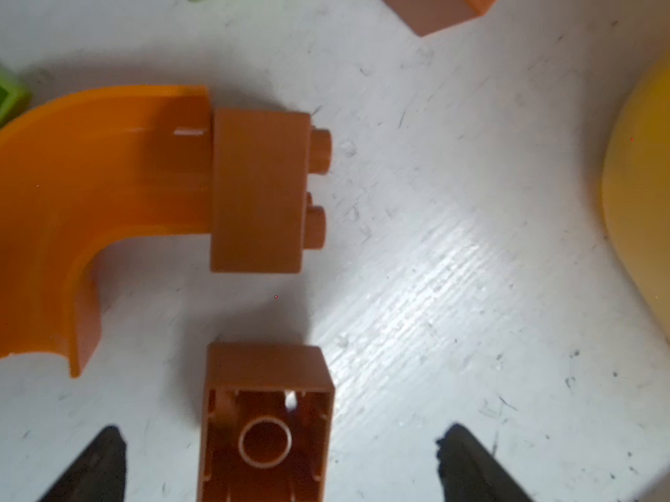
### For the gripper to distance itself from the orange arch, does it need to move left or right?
right

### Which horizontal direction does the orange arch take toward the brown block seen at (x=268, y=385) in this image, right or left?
right

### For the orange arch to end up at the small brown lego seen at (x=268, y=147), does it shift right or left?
right

